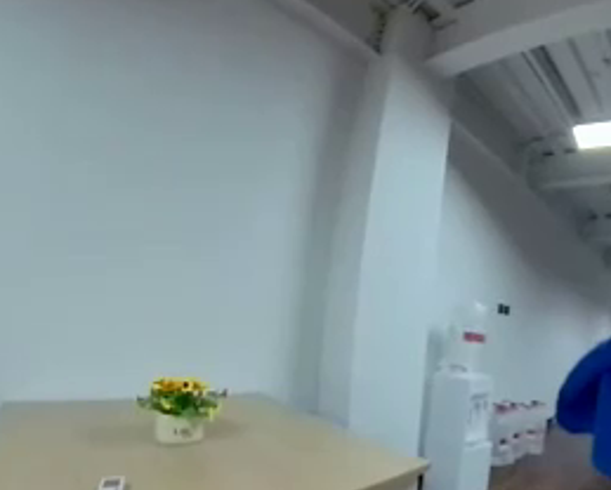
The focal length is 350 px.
The distance separating the surface at (482, 210) and the surface at (574, 144) is roughly 4 ft.
In the real scene, the surface at (404, 411) and the surface at (147, 241) are separated by 4 ft, point to point.
The real-world distance between the surface at (432, 469) and the surface at (388, 196) is approximately 5 ft.
The surface at (388, 196) has a depth from the camera of 6 ft.
The surface at (432, 469) has a depth from the camera of 6 ft.
